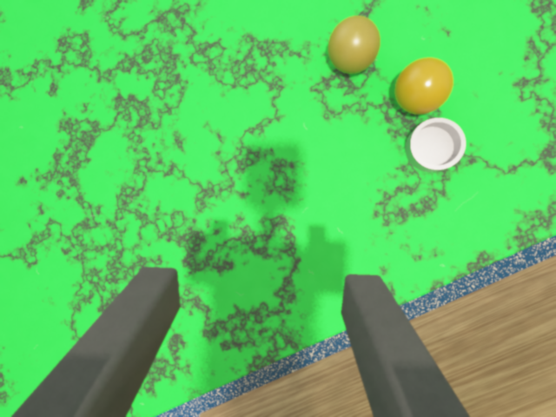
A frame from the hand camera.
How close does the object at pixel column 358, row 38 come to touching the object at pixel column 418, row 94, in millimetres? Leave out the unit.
24
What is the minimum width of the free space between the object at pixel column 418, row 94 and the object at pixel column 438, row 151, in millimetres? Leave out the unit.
5
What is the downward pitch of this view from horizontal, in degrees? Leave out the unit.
82
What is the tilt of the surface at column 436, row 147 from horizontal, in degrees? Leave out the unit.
0
